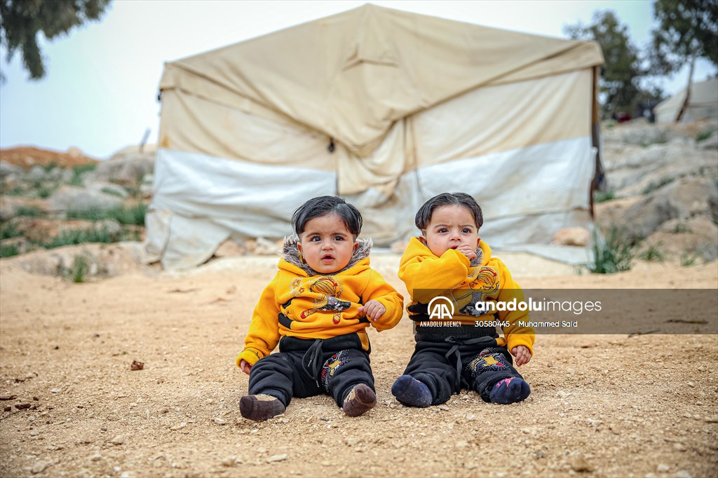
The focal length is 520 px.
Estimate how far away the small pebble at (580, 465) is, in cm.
115.0
